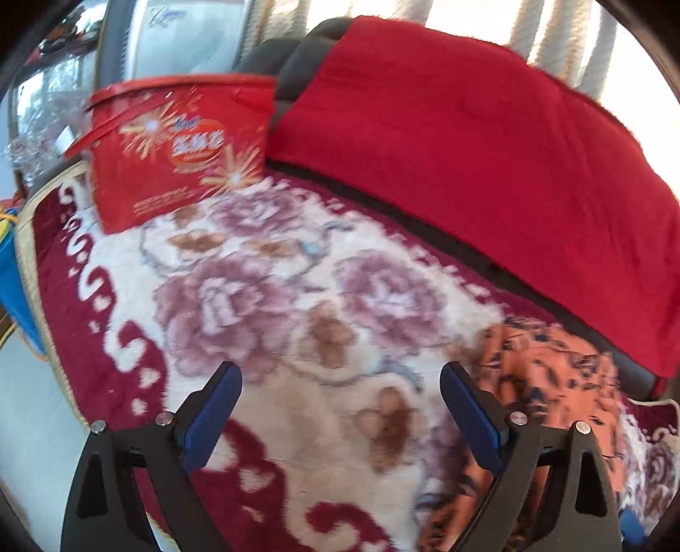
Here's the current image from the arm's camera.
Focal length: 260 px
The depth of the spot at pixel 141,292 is 203 millimetres.
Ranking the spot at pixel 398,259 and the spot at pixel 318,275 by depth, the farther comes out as the spot at pixel 398,259.
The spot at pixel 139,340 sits 171 millimetres from the camera.
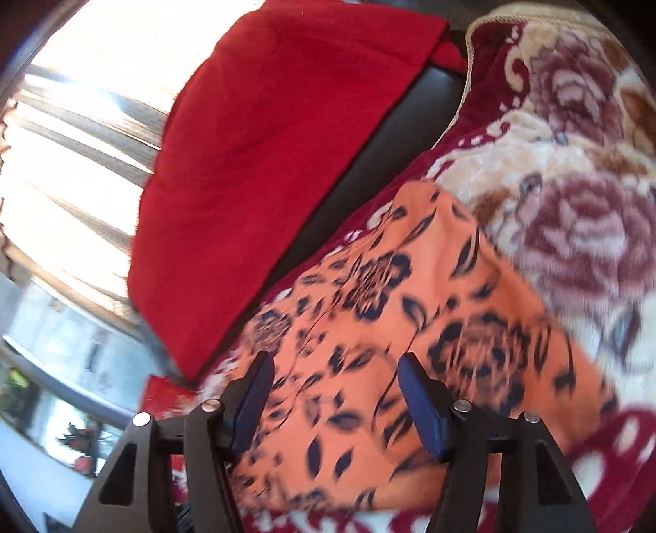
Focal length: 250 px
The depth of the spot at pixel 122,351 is 1078 millimetres.
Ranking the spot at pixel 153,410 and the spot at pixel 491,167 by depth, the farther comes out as the spot at pixel 153,410.
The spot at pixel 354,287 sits 247 millimetres from the camera.
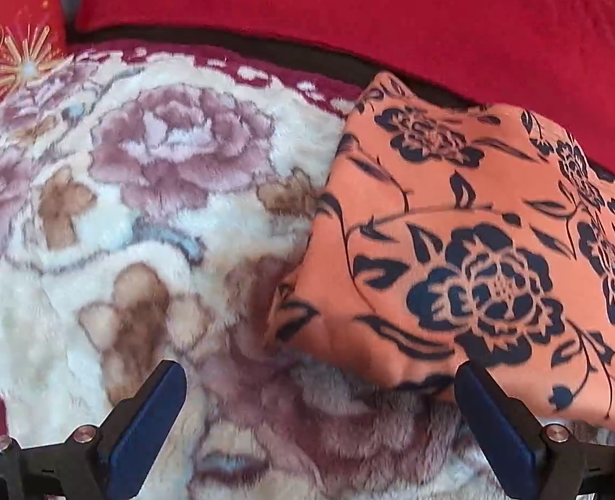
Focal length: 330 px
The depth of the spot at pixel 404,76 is 321 millimetres.
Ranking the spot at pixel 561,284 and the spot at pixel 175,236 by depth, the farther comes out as the spot at pixel 175,236.
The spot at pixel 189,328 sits 150 millimetres from the camera.
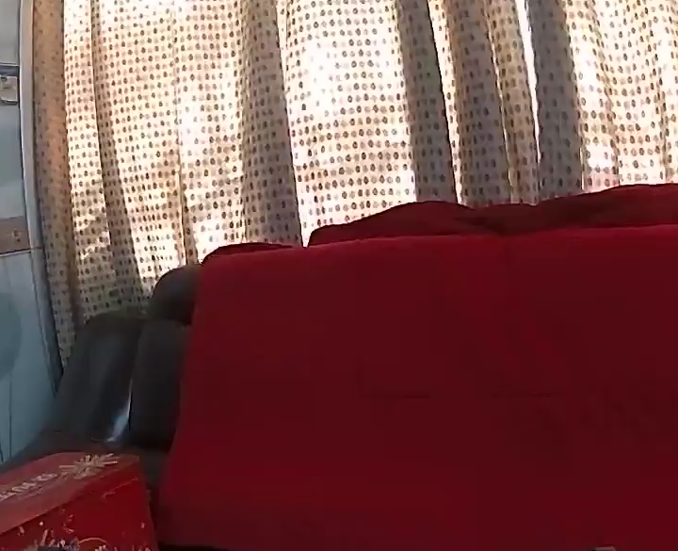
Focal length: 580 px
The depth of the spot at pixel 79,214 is 1346 millimetres.
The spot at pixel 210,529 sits 813 millimetres from the camera.
